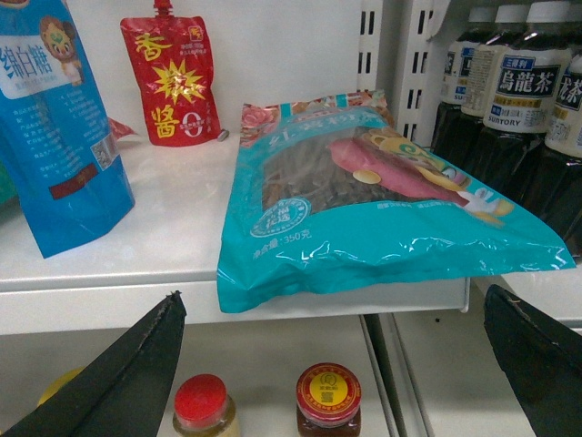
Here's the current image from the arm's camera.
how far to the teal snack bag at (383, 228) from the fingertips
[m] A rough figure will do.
Approx. 0.13 m
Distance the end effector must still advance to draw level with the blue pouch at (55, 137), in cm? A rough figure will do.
Approx. 16 cm
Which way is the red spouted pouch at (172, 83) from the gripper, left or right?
Left
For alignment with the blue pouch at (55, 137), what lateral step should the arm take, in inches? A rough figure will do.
7 in to the left
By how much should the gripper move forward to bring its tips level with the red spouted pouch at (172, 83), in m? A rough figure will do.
Approx. 0.40 m
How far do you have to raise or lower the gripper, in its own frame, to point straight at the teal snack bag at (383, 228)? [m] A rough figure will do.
0.04 m down
